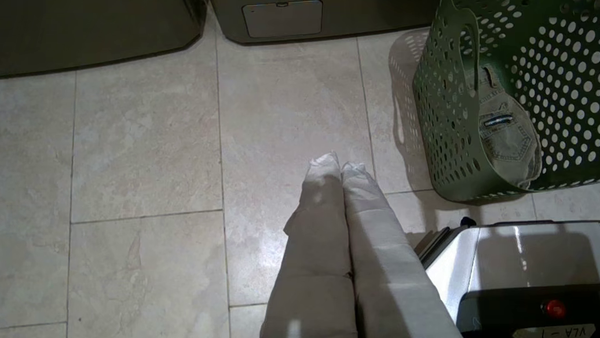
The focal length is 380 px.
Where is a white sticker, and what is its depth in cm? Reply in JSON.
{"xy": [566, 333], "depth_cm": 52.3}
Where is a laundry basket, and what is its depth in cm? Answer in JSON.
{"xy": [533, 25], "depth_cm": 72.2}
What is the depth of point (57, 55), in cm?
80.4
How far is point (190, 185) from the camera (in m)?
0.814
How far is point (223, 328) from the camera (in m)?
0.754
